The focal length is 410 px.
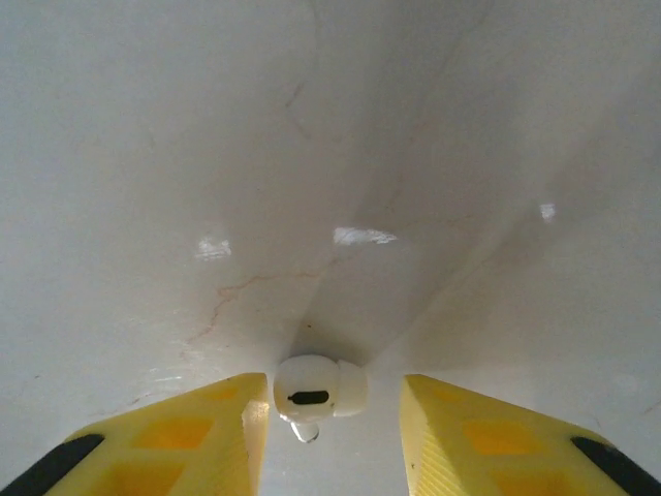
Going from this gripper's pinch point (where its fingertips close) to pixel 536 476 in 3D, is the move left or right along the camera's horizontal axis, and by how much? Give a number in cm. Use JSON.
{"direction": "right", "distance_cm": 2.8}

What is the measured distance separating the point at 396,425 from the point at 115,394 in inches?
3.25

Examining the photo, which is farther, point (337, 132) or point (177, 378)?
point (177, 378)

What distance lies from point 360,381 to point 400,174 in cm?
5.1

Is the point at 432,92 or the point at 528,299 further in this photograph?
the point at 528,299

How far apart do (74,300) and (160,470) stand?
5.6 centimetres

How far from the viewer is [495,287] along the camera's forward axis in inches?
3.10

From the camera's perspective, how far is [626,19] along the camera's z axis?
51 mm

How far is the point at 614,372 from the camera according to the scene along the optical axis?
0.088m

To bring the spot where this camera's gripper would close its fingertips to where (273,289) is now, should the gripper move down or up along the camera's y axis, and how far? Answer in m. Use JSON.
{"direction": "up", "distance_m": 0.025}

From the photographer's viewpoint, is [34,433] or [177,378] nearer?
[177,378]

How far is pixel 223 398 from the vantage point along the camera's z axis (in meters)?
0.077

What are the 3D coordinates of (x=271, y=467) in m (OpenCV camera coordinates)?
(-0.019, 0.074, 0.135)

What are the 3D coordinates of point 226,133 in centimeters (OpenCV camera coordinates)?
(-1.7, -1.9, 6.7)

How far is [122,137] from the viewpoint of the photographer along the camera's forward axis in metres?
0.069

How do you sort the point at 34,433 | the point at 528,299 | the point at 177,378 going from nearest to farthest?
the point at 528,299
the point at 177,378
the point at 34,433

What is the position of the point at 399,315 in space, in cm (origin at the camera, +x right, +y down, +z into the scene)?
(1.5, 1.5, 8.6)

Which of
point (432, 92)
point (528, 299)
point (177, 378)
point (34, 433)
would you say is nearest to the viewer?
point (432, 92)

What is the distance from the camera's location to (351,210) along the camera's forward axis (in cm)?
7.2

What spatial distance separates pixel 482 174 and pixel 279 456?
0.360 ft

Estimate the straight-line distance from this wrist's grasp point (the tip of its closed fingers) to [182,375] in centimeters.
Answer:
4.4

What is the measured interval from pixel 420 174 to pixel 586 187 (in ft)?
0.087

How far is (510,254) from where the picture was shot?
0.074 meters

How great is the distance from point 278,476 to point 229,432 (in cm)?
8.8

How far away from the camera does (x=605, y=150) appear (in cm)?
6.1

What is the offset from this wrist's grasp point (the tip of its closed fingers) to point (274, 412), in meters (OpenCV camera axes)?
(-0.017, 0.013, 0.020)

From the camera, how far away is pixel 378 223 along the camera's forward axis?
0.073 meters
